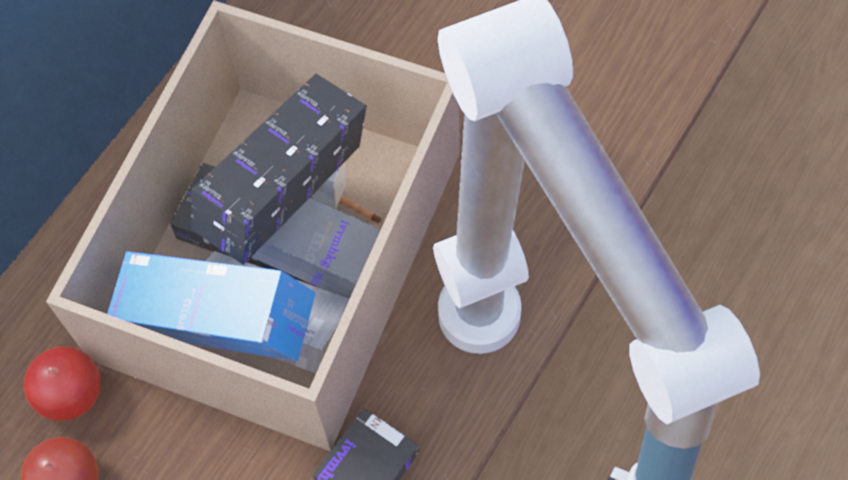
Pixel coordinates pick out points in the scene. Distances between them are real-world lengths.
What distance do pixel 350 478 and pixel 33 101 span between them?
2.729 feet

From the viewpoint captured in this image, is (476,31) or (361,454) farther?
(361,454)

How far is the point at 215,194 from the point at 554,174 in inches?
18.33

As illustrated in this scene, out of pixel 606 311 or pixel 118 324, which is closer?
pixel 118 324

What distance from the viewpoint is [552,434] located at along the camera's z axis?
6.768 ft

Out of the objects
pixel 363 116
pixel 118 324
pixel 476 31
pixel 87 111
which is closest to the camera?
pixel 476 31

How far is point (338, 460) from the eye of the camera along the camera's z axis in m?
1.394

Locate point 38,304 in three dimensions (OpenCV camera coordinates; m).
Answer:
(-0.449, 0.075, 1.514)

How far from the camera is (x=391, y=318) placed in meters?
1.493

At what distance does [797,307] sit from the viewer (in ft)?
7.038

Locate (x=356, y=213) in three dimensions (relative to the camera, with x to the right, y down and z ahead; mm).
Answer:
(-81, -32, 1550)

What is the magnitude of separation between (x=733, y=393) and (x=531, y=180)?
587mm

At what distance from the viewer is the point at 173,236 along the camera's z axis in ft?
5.065

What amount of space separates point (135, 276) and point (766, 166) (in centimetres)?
128.2

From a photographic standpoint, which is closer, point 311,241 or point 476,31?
point 476,31

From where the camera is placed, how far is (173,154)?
1.495 metres

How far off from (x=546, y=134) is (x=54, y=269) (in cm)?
79.2

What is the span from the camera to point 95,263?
1.388 metres

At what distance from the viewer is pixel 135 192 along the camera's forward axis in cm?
142.8

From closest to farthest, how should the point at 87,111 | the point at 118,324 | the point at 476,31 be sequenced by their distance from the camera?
the point at 476,31
the point at 118,324
the point at 87,111

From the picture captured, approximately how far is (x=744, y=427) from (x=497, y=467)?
39.8 cm

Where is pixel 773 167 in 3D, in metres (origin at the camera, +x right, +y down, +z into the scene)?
(0.609, -0.126, 2.260)

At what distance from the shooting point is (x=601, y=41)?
165.0cm
